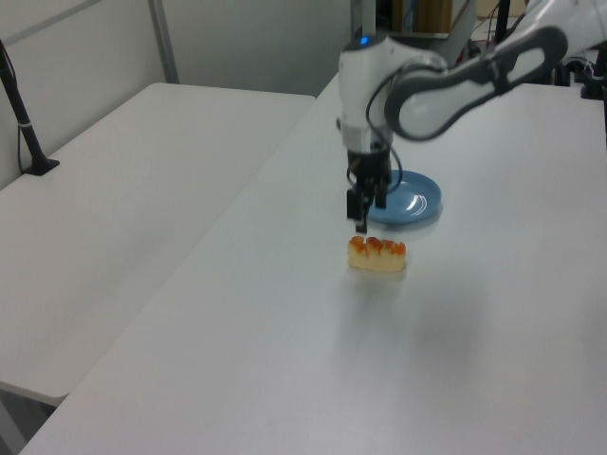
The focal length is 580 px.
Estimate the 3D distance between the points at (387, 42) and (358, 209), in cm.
28.1
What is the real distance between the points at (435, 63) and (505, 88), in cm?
11.8
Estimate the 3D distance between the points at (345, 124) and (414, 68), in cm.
15.5
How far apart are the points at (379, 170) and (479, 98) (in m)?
0.233
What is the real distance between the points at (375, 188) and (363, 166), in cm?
5.5
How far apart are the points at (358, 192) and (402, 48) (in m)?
0.246
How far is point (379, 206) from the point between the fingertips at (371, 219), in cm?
4.4
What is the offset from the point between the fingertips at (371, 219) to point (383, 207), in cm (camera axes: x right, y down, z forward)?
2.7, -2.4, 2.5
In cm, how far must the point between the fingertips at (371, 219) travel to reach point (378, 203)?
4.5
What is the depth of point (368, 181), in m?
1.014
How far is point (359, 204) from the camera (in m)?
0.999
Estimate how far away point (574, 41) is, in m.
0.787
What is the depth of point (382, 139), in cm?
95.8
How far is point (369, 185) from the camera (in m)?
1.022
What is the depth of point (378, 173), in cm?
100.0
